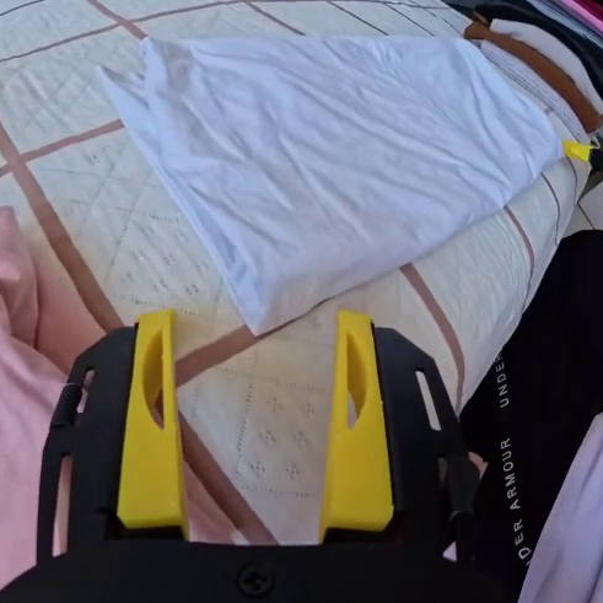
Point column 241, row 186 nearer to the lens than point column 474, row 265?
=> Yes.
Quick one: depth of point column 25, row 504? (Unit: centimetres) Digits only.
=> 11.1
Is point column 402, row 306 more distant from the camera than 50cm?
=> No.
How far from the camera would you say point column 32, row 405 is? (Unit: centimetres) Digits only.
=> 11.2
